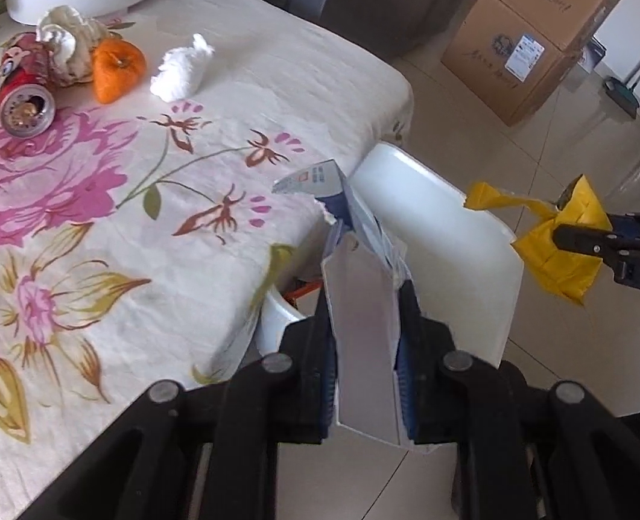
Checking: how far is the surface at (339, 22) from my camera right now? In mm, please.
Around 529 millimetres.

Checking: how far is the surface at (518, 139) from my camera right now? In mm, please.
Around 954 millimetres.

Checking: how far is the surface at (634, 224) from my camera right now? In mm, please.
Around 198 millimetres.

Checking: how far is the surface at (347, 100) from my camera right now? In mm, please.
Around 320 millimetres.

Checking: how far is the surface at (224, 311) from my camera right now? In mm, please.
Around 205 millimetres.

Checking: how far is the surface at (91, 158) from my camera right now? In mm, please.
Around 222 millimetres.

